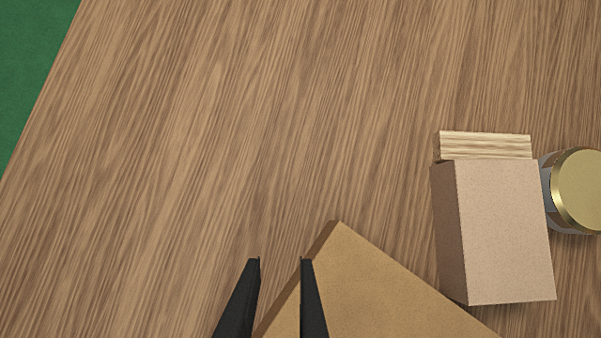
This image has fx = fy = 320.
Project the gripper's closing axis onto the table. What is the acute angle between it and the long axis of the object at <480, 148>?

1 deg

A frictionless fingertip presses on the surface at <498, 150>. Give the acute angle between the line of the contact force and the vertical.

0 deg

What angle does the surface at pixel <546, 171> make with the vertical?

0 deg

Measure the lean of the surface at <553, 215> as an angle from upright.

0 deg

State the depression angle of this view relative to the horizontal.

79 deg

